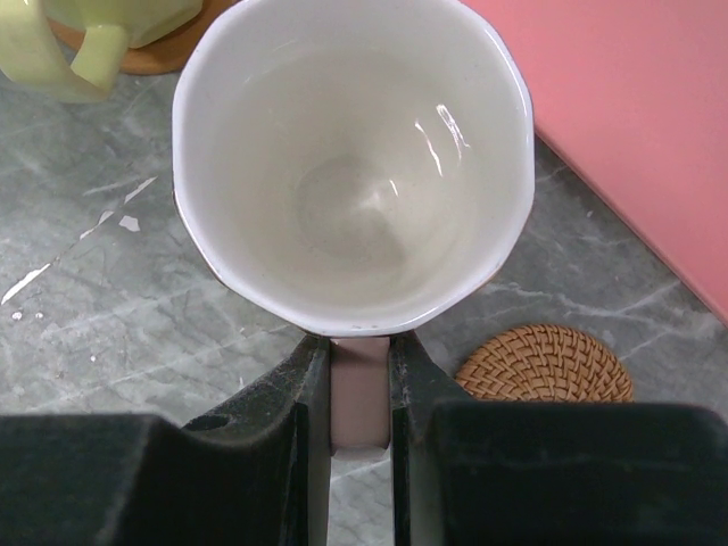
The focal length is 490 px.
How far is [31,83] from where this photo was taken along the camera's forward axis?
0.437 ft

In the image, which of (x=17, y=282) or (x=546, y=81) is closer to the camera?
(x=17, y=282)

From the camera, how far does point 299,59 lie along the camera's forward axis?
0.120 metres

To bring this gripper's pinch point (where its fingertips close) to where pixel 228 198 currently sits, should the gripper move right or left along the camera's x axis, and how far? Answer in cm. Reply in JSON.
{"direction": "left", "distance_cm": 3.3}

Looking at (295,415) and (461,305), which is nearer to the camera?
(295,415)

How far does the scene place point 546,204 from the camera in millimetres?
237

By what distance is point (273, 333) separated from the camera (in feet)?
0.737

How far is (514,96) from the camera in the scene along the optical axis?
10.7cm

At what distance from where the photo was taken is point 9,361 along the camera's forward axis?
0.215 metres

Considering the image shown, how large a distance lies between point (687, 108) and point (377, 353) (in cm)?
22.9

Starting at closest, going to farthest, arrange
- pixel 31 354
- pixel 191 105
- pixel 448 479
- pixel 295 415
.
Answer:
pixel 448 479, pixel 295 415, pixel 191 105, pixel 31 354

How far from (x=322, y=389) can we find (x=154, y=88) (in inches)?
7.40

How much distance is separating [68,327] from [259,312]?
0.081 m

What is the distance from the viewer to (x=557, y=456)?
0.031m

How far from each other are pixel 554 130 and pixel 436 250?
140mm

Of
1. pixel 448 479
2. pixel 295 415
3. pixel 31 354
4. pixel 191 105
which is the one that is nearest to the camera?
pixel 448 479

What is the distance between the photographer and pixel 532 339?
23.1 centimetres

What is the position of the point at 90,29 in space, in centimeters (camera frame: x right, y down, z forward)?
(-9.7, -8.7, 17.9)

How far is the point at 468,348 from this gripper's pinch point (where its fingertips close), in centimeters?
9.7

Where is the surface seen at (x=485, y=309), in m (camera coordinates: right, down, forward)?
(0.058, 0.018, 0.233)

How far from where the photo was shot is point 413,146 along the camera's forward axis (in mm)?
137

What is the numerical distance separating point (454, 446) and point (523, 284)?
215 mm

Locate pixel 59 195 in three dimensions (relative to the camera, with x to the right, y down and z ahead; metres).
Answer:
(-0.131, -0.034, 0.218)

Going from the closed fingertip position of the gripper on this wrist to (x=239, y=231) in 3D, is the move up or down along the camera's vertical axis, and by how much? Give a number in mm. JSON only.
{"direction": "up", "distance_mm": 28}

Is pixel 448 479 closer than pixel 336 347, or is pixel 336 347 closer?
pixel 448 479

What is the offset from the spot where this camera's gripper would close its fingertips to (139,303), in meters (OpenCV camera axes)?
(-0.099, -0.005, 0.070)

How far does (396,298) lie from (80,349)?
16.5cm
